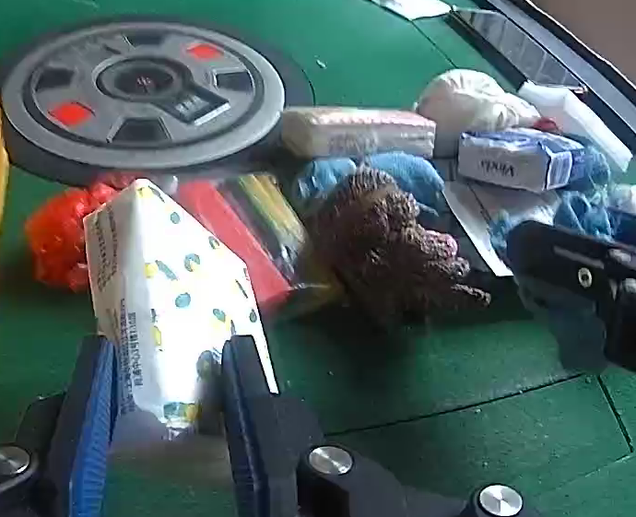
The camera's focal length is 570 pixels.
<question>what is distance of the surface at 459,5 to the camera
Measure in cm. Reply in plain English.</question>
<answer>57.7 centimeters.</answer>
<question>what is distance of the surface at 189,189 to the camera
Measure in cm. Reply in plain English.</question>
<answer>26.4 centimeters.</answer>
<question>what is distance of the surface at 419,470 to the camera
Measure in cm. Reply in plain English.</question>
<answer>20.7 centimeters.</answer>
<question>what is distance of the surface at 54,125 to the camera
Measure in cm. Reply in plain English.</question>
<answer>30.4 centimeters.</answer>
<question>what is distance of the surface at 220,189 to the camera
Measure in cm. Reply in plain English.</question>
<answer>27.1 centimeters.</answer>
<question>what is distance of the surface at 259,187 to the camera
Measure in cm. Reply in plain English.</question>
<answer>27.6 centimeters.</answer>
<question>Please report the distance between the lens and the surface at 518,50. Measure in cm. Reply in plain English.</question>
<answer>Maybe 49.7 centimeters.</answer>
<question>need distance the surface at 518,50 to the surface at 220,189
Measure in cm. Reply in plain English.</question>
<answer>That's roughly 37.0 centimeters.</answer>
